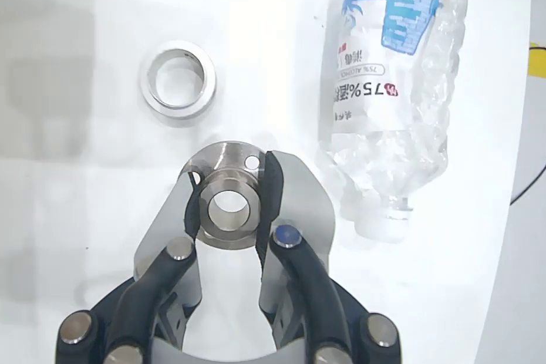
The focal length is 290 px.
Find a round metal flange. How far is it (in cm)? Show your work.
Location: (226, 167)
Endpoints: (216, 246), (224, 142)
Span in pixels = √((224 - 216)² + (246 - 142)²) = 104 px
True span ≈ 4.7 cm
Depth = focal length × true span / span in pixels = 290 × 4.7 / 104 = 13.1 cm
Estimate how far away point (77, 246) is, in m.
0.20
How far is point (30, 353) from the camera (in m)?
0.21
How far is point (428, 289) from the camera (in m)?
0.20
